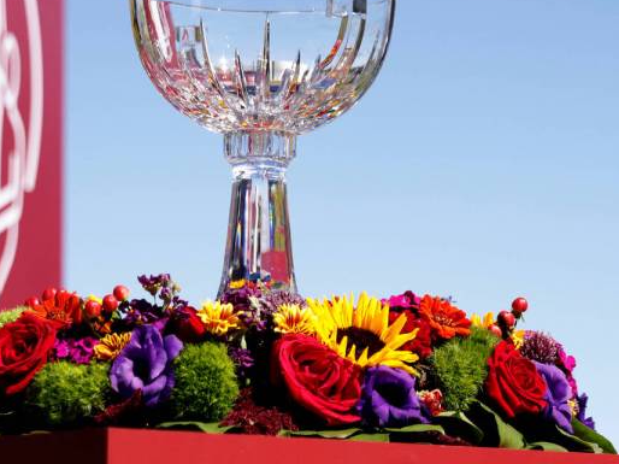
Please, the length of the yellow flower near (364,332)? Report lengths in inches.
4 in

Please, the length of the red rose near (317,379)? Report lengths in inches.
3 in

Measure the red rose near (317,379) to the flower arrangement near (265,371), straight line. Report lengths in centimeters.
5 cm

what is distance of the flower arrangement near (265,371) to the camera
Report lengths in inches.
60 in

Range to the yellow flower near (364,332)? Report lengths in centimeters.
157 cm

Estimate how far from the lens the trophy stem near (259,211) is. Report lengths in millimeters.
1644 mm

